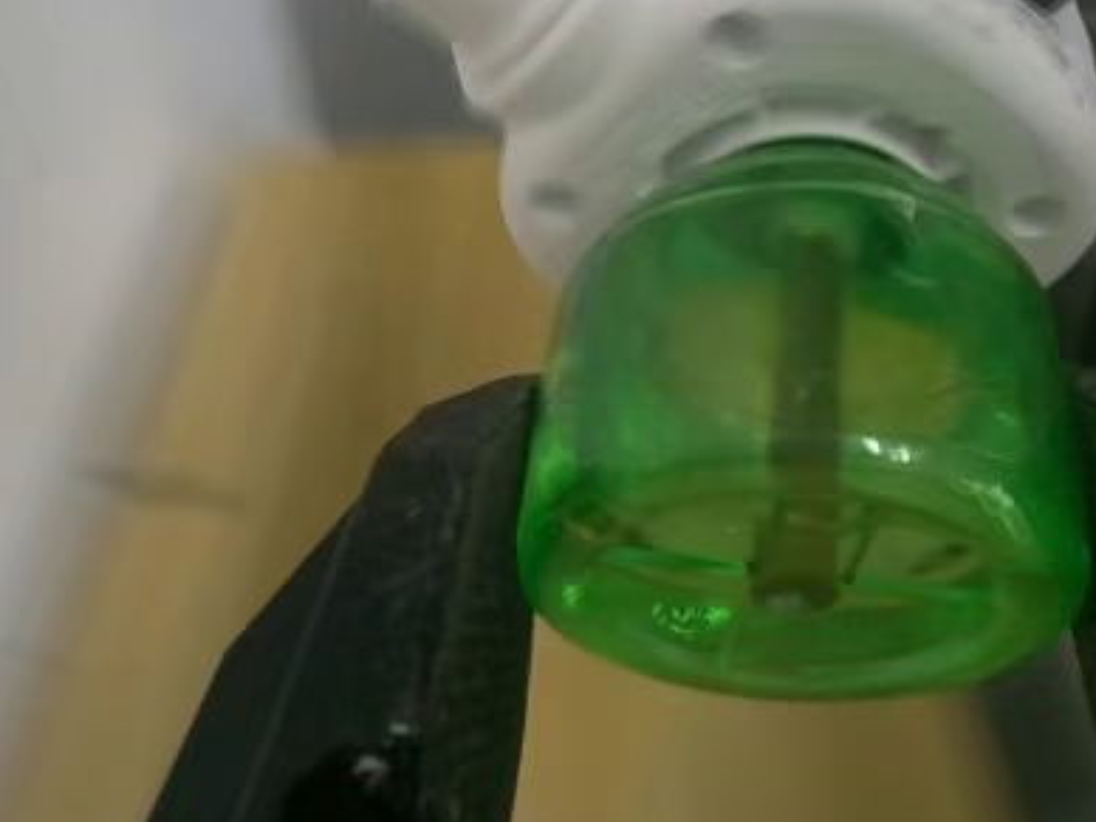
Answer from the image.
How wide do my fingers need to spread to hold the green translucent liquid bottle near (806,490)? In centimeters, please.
Something like 3.9cm.
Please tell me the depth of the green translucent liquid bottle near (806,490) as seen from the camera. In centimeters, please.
Around 7.5cm.
